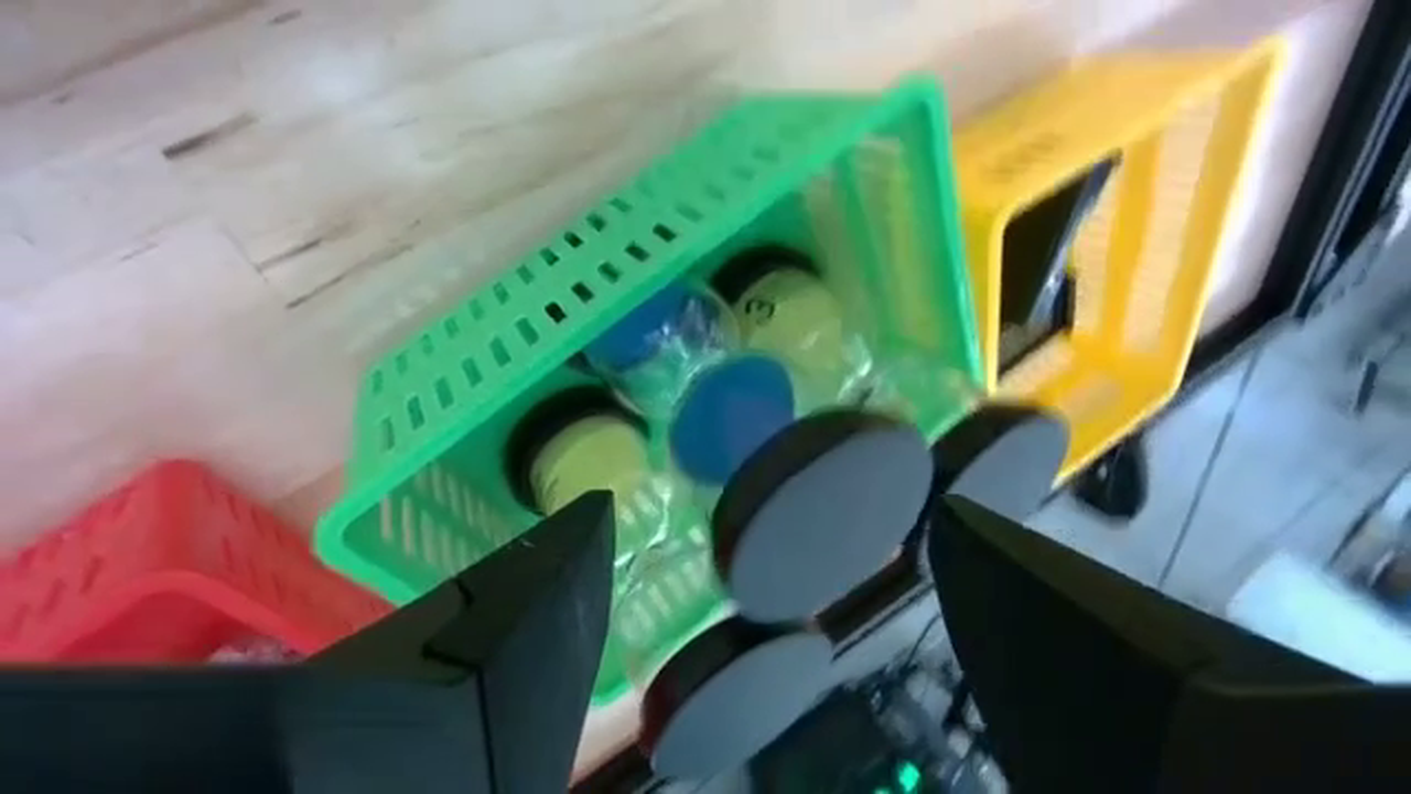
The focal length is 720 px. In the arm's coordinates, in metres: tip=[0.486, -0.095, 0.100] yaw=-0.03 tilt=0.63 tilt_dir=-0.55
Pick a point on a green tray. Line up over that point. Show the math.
Green tray: pixel (801, 146)
Where the gripper would land: (742, 488)
Error right in the image ~ 0.047 m
Error up in the image ~ 0.032 m
Image right, in the arm's axes = (cos(yaw), sin(yaw)) = (cos(-0.03), sin(-0.03)) = (1.000, -0.030)
Image up, in the arm's axes = (-sin(yaw), cos(yaw)) = (0.030, 1.000)
Move = error right * image right + error up * image up = 0.047 * (1.000, -0.030) + 0.032 * (0.030, 1.000) = (0.048, 0.031) m
Goal = tip + move = (0.486, -0.095) + (0.048, 0.031) = (0.534, -0.064) m
Distance to move = sqrt(0.048**2 + 0.031**2) = 0.057 m
Lined up to begin with (within 0.02 m)? 0.057 >= 0.02, so no
